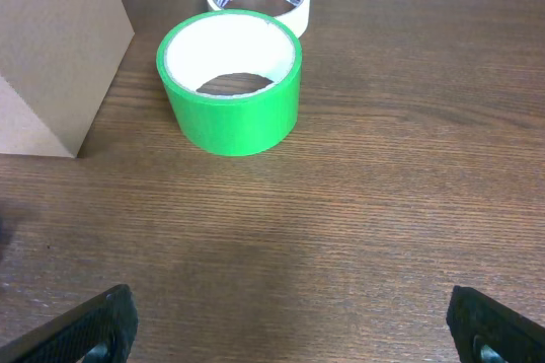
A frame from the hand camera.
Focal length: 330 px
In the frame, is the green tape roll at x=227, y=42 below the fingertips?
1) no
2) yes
1

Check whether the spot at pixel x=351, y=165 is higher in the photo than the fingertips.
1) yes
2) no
1

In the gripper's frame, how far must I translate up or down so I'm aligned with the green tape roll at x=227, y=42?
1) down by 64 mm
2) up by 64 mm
2

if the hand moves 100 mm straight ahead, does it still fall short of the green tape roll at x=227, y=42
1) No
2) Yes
2

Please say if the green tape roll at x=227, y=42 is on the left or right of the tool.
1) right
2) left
2

